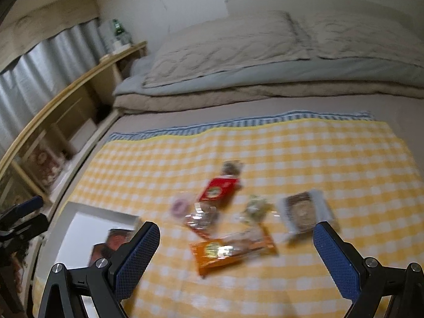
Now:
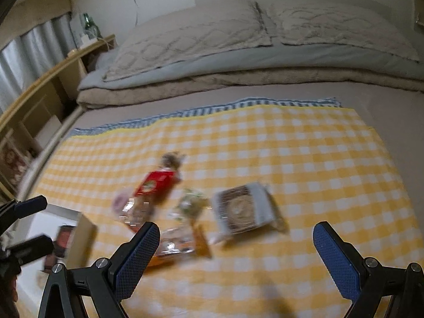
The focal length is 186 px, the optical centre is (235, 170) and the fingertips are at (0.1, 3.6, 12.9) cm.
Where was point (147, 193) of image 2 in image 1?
[213, 199]
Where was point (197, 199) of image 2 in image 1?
[263, 204]
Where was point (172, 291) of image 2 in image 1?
[240, 287]
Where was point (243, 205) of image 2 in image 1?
[306, 209]
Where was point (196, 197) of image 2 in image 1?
[262, 203]
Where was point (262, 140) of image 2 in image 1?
[313, 151]
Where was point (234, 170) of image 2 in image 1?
[291, 178]
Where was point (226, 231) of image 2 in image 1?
[295, 231]
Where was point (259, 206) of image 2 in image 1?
[319, 209]
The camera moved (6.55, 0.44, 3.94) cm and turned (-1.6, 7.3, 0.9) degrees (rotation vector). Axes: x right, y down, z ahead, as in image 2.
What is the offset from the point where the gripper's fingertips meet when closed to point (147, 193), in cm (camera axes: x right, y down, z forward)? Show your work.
Match in image 1: (213, 199)
Lens distortion: too large to triangulate
Estimated depth ≈ 28.4 cm
Right of the camera ≈ -14.6 cm
Down from the camera ≈ 3.9 cm
Offset = (right, down, depth) − fingertips = (-14.6, 3.9, 28.4) − (0.1, 3.6, 12.9) = (-14.7, 0.3, 15.5) cm
Is that point where the fingertips would close? no
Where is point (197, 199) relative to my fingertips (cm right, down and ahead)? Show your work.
Match in image 1: (263, 204)
Lens distortion: small
With the camera's turn undone = (263, 204) rotated by (1.6, -7.3, -0.9) degrees = (239, 198)
Parallax in x = 239 − 197 = 42 px
Pixels from centre = 239 − 235 = 4 px
Depth = (focal length × move right − pixels from centre × move ahead) ÷ parallax = (186 × 6.55 − 4 × 3.94) ÷ 42 = (1218.3 − 15.76) ÷ 42 = 1202.54 ÷ 42 = 28.6 cm
Right of the camera ≈ -6.0 cm
Down from the camera ≈ 4.6 cm
Offset = (right, down, depth) − fingertips = (-6.0, 4.6, 28.6) − (0.1, 3.6, 12.9) = (-6.1, 1.0, 15.7) cm
Is that point where the fingertips would close? no
